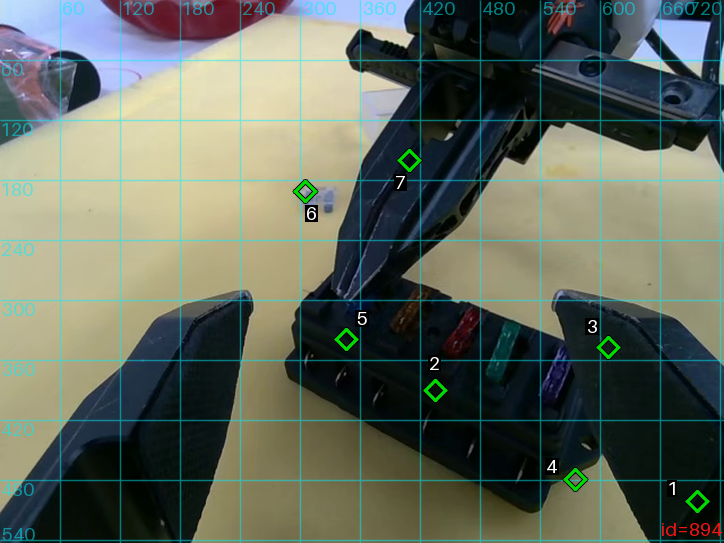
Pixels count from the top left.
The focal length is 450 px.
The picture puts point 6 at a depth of 10 inches.
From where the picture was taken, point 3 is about 3 inches away.
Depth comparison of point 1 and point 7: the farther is point 7.
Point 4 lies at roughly 5 inches from the camera.
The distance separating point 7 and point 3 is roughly 3 inches.
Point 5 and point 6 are 5 inches apart.
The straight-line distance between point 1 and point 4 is 3 inches.
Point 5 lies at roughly 6 inches from the camera.
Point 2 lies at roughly 5 inches from the camera.
